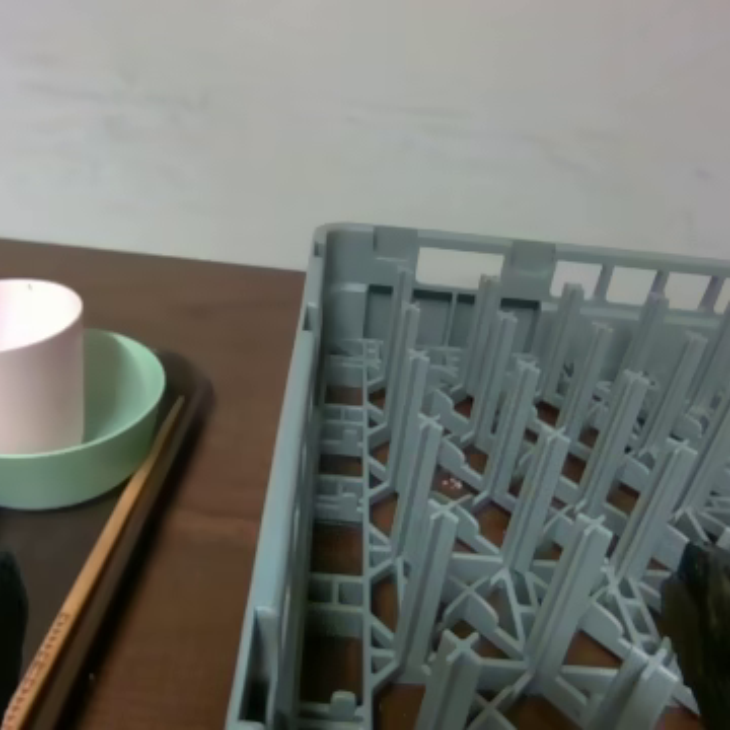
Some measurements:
Tell me which way, left or right, the TCP should go for the green bowl at (49, 479).
left
How far does the hand need to go straight ahead to be even with the green bowl at (49, 479) in cm? Just the number.
18.2
